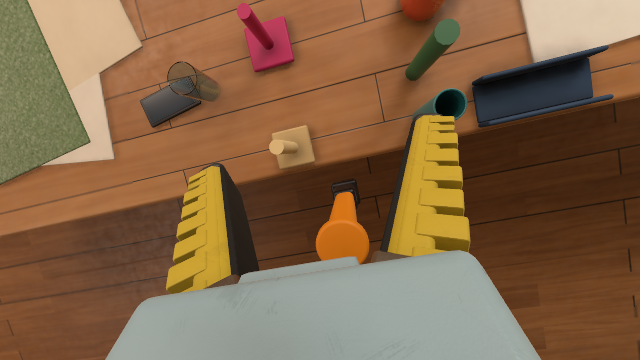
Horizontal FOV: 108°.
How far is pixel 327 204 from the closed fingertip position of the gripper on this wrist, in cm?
124.7

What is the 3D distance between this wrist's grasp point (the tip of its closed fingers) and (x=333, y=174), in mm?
1214

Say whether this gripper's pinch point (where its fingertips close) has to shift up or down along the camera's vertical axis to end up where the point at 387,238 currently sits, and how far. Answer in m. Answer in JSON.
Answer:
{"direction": "down", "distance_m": 0.029}

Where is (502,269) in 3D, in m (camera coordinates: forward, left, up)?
(1.303, -1.008, -0.494)

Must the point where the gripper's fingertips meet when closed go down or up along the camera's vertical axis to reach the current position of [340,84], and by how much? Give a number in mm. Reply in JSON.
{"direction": "up", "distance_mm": 207}

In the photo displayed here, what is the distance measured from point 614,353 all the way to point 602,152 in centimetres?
110.6

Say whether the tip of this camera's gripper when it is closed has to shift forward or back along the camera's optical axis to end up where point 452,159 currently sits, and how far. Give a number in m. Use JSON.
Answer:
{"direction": "back", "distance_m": 0.054}

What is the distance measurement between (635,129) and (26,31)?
2.357 m

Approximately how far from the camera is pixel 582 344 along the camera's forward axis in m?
1.301

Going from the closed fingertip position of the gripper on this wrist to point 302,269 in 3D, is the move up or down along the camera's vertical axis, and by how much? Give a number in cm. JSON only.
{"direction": "down", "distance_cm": 3.4}

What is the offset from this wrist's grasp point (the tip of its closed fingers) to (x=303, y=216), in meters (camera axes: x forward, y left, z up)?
(1.263, 0.097, -0.228)

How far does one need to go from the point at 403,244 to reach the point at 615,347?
2.188 m

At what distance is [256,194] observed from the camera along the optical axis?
4.664 ft

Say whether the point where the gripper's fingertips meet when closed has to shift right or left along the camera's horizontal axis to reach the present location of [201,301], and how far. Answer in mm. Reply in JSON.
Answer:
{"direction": "left", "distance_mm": 25}

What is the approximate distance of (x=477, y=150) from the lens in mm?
1244

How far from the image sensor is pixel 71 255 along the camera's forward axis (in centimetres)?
163.9

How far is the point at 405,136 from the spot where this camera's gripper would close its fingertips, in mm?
451

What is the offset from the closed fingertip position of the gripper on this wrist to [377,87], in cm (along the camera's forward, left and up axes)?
(39.1, -13.1, 19.7)

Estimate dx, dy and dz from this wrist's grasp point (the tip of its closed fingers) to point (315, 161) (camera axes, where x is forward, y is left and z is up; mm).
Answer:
(428, 9, 33)

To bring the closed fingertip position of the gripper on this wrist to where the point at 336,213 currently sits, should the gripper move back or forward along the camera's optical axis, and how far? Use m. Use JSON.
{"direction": "forward", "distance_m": 0.172}
